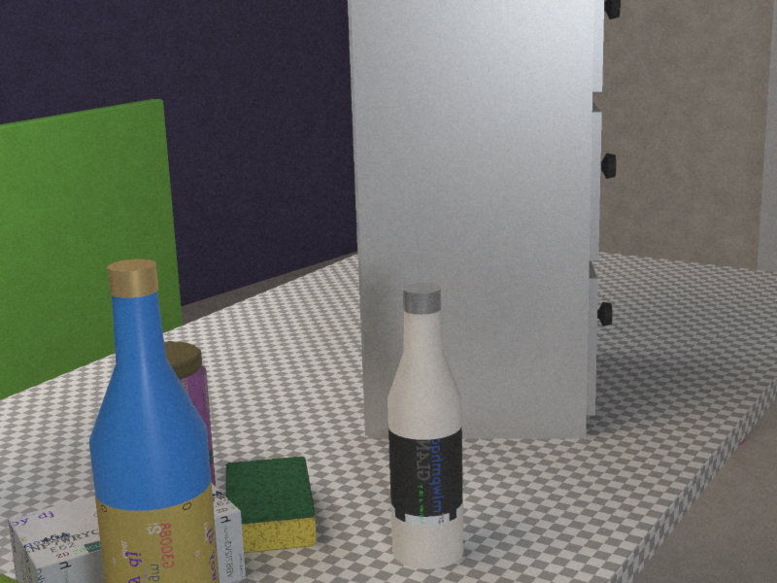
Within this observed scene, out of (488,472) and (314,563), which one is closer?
(314,563)

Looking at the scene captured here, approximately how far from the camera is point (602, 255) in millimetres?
1871

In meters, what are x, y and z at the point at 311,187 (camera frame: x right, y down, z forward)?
(-0.355, -0.480, 5.210)

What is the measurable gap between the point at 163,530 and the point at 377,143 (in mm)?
493

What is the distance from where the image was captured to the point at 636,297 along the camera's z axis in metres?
1.635

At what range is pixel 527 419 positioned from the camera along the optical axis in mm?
1167

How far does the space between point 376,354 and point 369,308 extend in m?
0.049

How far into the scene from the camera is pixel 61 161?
272.6cm

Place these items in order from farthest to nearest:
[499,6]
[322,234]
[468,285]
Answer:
1. [322,234]
2. [468,285]
3. [499,6]

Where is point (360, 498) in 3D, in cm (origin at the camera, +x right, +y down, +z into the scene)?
(-2.6, 19.3, 105.4)

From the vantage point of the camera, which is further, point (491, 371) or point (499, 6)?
point (491, 371)

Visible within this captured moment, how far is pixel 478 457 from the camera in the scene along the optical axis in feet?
3.718

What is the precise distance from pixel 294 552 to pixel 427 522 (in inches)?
4.93

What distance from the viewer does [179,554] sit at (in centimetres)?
73.4

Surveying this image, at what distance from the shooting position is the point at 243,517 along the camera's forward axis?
0.954 meters

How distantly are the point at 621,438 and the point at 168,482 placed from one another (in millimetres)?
587

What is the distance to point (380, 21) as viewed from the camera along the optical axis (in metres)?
1.064
